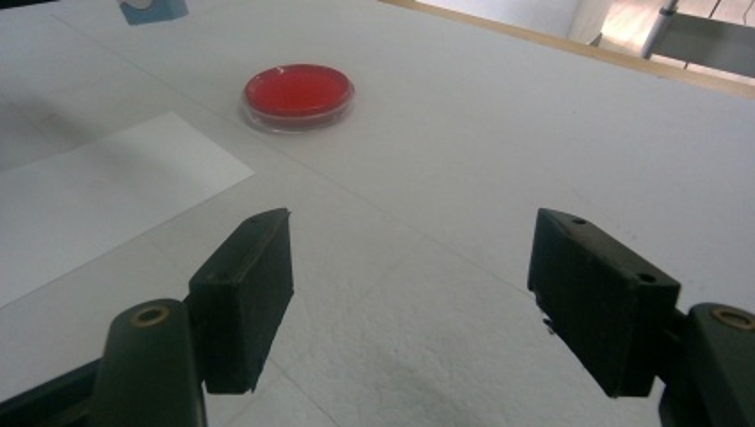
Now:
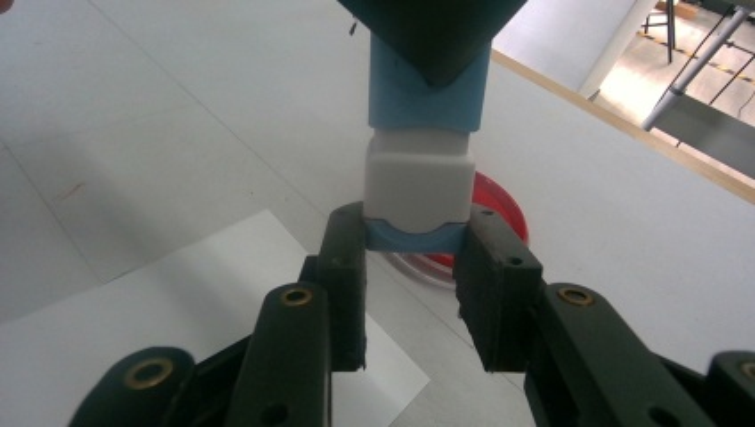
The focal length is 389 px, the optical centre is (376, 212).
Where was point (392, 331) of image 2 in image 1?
[238, 156]
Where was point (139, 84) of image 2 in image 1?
[97, 62]
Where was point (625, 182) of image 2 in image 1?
[477, 63]
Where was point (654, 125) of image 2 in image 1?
[652, 51]
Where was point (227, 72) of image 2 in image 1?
[159, 46]
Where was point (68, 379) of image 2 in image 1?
[40, 187]
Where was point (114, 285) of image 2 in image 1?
[69, 152]
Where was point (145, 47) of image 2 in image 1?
[103, 42]
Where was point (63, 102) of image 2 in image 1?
[46, 78]
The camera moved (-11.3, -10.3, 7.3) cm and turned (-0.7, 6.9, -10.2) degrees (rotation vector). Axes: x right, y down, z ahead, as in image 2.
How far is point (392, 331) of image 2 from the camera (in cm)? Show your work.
Same point in image 1: (238, 156)
Lens distortion: small
With the camera's turn undone = (238, 156) rotated by (0.7, -6.9, 10.2) degrees = (196, 119)
Shift in y = 119 - 331 = -212 px
Pixels from centre = 119 - 212 = -93 px
Depth = (focal length · move down - pixels from centre · move ahead) / shift = (389 · (-10.3) - (-93) · 7.3) / (-212) = (-4006.7 - (-678.9)) / (-212) = -3327.8 / (-212) = 15.7 cm
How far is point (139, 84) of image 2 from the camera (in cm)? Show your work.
Same point in image 1: (97, 62)
Lens distortion: small
With the camera's turn undone = (97, 62) rotated by (0.7, -6.9, 10.2) degrees = (54, -15)
Shift in y = -15 - 84 = -99 px
Pixels from centre = -15 - 212 = -227 px
Depth = (focal length · move down - pixels from centre · move ahead) / shift = (389 · (-10.3) - (-227) · 7.3) / (-99) = (-4006.7 - (-1657.1)) / (-99) = -2349.6 / (-99) = 23.7 cm
